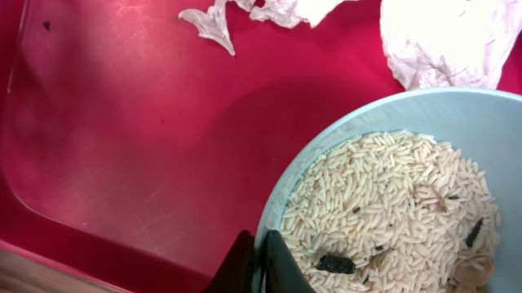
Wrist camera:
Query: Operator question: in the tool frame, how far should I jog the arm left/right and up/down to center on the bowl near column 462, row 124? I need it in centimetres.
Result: right 7.6 cm; up 3.7 cm
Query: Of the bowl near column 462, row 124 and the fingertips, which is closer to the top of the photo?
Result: the bowl near column 462, row 124
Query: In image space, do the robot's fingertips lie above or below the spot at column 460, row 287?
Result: above
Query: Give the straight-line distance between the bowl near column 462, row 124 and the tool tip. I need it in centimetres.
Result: about 8.8 cm
